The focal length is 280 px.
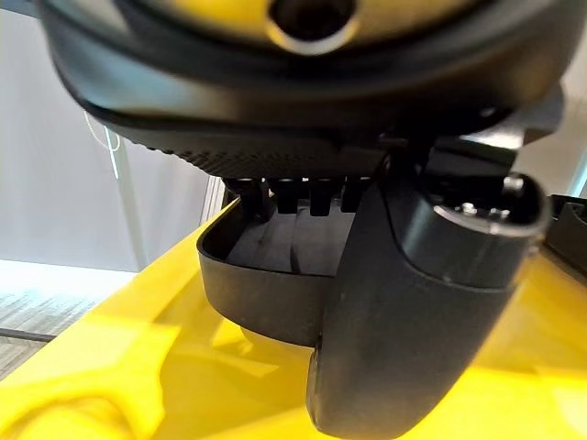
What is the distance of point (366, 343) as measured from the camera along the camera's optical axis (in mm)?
71

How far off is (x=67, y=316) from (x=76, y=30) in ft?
4.133

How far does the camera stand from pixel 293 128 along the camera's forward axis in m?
0.056

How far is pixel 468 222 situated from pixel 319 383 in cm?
6.8

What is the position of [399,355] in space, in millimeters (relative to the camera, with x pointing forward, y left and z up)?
(68, -23, -30)

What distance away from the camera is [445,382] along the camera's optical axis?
0.072 metres

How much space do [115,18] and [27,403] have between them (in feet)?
0.498

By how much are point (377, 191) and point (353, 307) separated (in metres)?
0.030

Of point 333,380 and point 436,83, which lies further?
point 333,380

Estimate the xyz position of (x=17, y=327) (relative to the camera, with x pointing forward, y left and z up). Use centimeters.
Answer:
(91.8, 96.0, -31.9)

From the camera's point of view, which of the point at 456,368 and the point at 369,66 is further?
the point at 456,368

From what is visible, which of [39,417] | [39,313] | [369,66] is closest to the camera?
[369,66]

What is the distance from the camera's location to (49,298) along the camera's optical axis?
1044mm

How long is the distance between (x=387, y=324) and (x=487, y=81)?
5.3 cm

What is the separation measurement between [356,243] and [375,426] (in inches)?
2.25

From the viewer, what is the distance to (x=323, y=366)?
8.6 cm

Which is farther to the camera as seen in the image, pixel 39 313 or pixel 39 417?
pixel 39 313

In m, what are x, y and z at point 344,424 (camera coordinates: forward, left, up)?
(0.087, -0.012, -0.060)

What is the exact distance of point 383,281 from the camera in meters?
0.065

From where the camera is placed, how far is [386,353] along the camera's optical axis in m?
0.069

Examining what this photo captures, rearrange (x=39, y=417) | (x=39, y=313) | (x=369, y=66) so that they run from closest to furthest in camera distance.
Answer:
(x=369, y=66)
(x=39, y=417)
(x=39, y=313)

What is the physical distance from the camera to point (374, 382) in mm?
74

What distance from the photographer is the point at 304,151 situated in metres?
0.066
